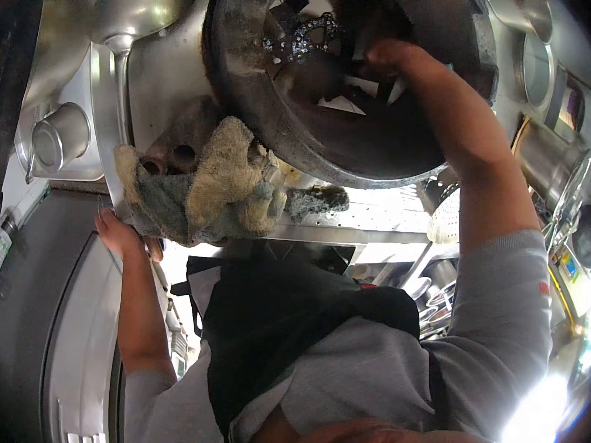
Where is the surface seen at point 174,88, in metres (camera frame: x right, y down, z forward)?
(-0.176, -0.195, 0.256)

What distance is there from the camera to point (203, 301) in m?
0.423

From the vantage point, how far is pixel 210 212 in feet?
0.726

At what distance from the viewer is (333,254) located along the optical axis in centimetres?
47.2

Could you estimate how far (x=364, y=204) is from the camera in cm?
47.8

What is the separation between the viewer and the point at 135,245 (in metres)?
0.343

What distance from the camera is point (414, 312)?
187 mm

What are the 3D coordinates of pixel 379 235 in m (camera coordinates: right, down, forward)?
(0.206, 0.036, 0.532)

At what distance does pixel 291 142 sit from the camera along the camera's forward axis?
0.229 m

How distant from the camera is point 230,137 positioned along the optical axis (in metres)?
0.208

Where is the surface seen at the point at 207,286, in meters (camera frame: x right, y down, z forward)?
(-0.177, 0.134, 0.425)

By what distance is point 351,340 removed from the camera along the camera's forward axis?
190 mm
